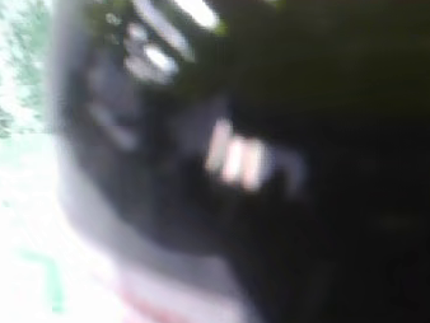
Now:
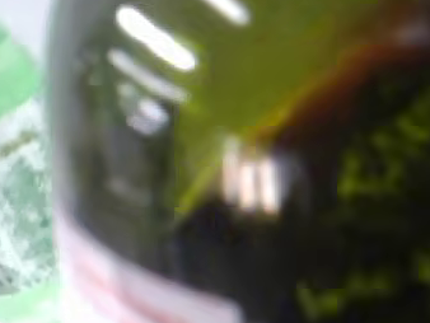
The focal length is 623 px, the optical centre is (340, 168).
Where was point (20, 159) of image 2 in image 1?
[39, 2]
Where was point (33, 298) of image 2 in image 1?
[24, 147]
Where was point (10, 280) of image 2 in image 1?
[5, 124]
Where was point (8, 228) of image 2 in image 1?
[12, 69]
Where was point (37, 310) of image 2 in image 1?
[25, 161]
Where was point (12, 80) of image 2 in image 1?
out of view
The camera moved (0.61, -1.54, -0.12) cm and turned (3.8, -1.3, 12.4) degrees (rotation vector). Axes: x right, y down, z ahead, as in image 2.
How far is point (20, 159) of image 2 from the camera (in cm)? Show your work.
In image 1: (39, 2)
Lens distortion: small
Without the rotation = (39, 2) rotated by (-3.8, 1.3, -12.4) degrees = (36, 112)
Shift in y = 112 - 159 = -47 px
Pixels from centre = 112 - 168 = -56 px
Depth = (focal length × move down - pixels from centre × move ahead) / shift = (623 × (-1.54) - (-56) × (-0.12)) / (-47) = (-959.42 - 6.72) / (-47) = -966.14 / (-47) = 20.6 cm
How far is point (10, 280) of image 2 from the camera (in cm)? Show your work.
In image 1: (5, 124)
Lens distortion: small
Without the rotation = (5, 124) rotated by (-3.8, 1.3, -12.4) degrees = (25, 236)
Shift in y = 236 - 280 = -44 px
Pixels from centre = 236 - 168 = 68 px
Depth = (focal length × move down - pixels from centre × move ahead) / shift = (623 × (-1.54) - 68 × (-0.12)) / (-44) = (-959.42 - (-8.16)) / (-44) = -951.26 / (-44) = 21.6 cm
